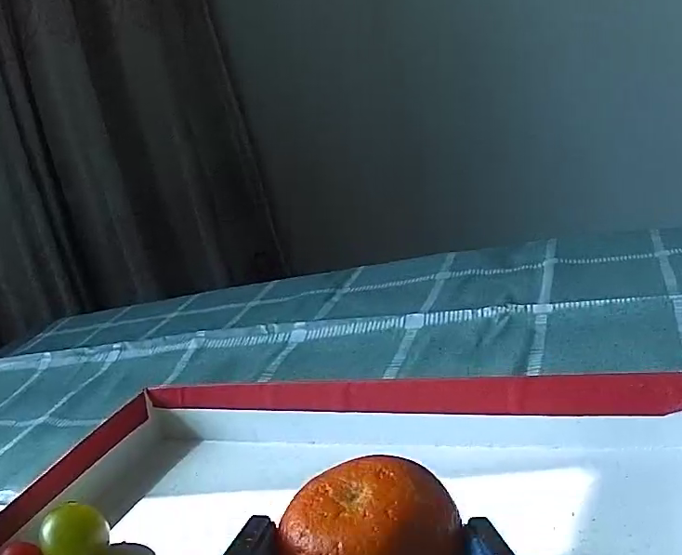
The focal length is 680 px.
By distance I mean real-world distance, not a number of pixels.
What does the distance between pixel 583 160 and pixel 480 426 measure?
849 millimetres

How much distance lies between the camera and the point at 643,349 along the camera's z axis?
0.370 m

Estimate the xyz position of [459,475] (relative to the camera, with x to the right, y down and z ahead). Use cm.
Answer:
(5.3, 8.8, 30.1)

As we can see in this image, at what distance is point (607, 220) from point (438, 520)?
104.4cm

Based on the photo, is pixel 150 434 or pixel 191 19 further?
pixel 191 19

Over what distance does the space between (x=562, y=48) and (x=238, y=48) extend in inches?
25.48

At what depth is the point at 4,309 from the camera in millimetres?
947

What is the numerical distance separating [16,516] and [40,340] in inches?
17.80

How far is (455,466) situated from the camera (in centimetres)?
30.7

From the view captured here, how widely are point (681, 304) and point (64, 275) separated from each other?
912mm

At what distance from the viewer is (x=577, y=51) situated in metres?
0.995

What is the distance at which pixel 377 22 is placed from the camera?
45.79 inches

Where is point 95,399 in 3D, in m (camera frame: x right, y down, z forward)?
(-0.190, 0.090, 0.508)

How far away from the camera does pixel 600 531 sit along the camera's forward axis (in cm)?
24.1

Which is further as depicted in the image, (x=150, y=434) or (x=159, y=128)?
(x=159, y=128)

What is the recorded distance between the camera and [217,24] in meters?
1.342

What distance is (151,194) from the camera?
1.249 metres

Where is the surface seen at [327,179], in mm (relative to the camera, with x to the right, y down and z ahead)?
(-26, -189, 1342)

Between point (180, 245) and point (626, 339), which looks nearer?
point (626, 339)

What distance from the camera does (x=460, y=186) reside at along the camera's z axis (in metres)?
1.196

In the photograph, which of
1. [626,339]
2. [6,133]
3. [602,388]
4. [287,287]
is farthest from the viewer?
[6,133]

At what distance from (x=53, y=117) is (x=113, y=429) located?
2.652 feet

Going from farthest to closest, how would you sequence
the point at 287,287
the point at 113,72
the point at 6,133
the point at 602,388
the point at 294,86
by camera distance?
the point at 294,86, the point at 113,72, the point at 6,133, the point at 287,287, the point at 602,388
